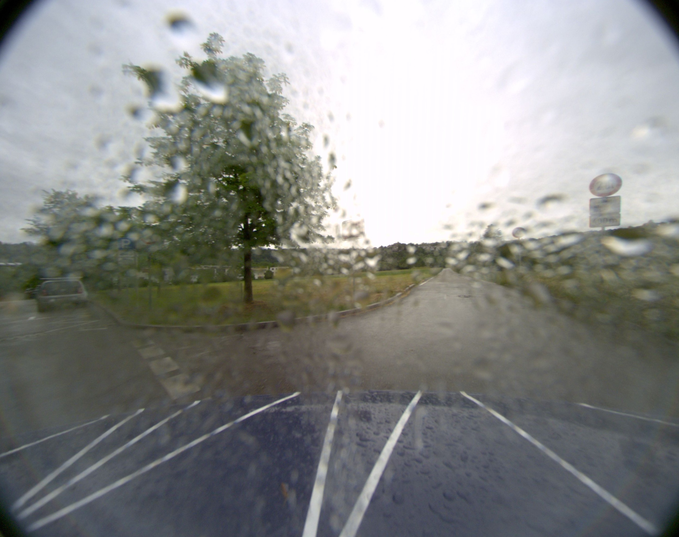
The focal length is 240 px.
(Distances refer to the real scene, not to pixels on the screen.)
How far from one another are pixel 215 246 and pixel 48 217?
2783 cm

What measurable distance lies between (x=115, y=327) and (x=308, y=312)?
233 inches

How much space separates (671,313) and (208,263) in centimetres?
1022

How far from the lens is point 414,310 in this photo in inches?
272

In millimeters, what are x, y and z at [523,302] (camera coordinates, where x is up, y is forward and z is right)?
(-969, 7295, 5586)

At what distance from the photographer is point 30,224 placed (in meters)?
21.9

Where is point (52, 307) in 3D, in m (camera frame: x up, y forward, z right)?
(-1.78, 11.72, -14.17)

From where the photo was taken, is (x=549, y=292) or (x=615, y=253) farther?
(x=615, y=253)

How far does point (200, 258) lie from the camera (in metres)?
7.06

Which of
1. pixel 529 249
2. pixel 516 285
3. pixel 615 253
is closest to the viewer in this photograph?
pixel 516 285

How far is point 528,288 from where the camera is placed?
10300 mm

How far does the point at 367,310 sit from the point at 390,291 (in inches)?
104

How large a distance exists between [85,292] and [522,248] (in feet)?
277

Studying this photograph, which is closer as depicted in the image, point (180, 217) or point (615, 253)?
point (180, 217)

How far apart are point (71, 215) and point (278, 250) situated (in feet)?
86.8

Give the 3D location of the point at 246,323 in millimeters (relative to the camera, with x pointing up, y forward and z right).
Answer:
(-1538, 7055, -2790)

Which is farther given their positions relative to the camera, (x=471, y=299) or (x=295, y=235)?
(x=471, y=299)

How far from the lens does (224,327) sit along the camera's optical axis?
21.3ft

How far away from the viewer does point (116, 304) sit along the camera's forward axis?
1252 centimetres

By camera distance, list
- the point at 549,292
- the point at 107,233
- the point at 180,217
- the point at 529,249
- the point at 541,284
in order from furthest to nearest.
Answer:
the point at 529,249
the point at 107,233
the point at 541,284
the point at 549,292
the point at 180,217

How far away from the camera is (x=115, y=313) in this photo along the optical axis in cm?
961

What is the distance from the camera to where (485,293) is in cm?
942

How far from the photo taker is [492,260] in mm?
68901
